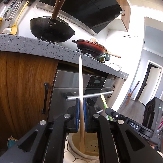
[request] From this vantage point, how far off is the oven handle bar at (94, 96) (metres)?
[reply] I'd estimate 0.450 metres.
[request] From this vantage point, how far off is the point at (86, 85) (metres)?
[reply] I'd estimate 0.432 metres.
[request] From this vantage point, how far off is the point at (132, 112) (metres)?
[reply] I'd estimate 1.772 metres.
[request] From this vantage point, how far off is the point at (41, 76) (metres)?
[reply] I'd estimate 0.240 metres.
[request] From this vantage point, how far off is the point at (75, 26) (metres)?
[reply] I'd estimate 0.772 metres.
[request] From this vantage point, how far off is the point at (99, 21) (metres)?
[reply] I'd estimate 0.769 metres.
